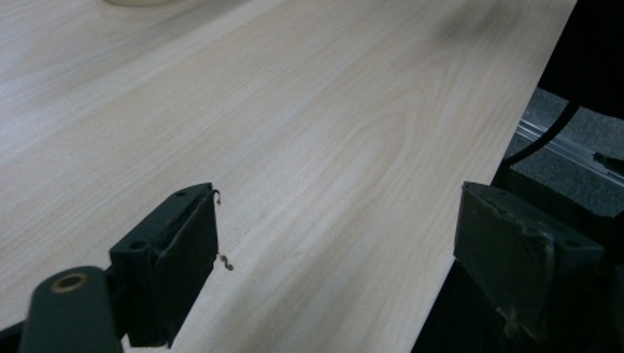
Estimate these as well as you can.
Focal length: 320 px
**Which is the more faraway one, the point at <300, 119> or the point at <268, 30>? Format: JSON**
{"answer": "point at <268, 30>"}

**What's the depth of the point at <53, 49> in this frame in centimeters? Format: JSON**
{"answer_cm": 18.7}

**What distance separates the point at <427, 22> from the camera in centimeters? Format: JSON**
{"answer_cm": 26.0}

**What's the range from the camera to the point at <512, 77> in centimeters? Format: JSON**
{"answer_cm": 23.2}

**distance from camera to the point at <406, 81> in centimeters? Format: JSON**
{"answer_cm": 21.3}

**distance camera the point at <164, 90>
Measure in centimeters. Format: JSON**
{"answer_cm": 18.0}

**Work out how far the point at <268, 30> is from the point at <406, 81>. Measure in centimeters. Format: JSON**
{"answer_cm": 10.3}

